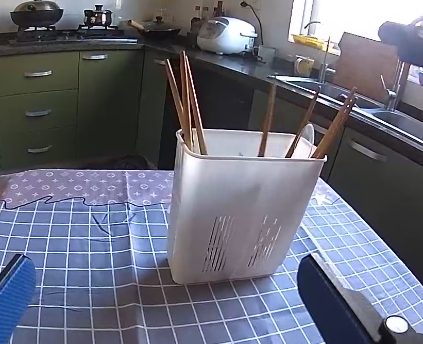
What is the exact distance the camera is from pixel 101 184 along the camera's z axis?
0.485m

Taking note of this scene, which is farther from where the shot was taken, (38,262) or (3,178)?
(3,178)

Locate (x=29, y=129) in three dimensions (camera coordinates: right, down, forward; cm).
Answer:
(-99.6, -23.4, 153.5)

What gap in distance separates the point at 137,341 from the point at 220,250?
0.123 m

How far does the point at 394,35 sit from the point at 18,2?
216.5 centimetres

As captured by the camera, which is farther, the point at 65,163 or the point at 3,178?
the point at 65,163

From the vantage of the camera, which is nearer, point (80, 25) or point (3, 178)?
point (3, 178)

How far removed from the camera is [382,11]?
1.267 m

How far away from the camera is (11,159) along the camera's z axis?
5.036ft

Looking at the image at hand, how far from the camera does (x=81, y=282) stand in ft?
1.004

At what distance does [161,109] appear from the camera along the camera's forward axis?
1732 millimetres

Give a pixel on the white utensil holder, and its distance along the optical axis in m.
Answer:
[243,208], 0.298 m

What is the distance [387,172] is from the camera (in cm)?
82.1

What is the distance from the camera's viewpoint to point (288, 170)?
0.289m

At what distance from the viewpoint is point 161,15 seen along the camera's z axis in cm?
208.4

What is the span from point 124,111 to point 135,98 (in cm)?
10.9

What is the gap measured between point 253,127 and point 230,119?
0.133 meters

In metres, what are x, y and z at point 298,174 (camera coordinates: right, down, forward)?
(0.083, 0.002, 0.296)
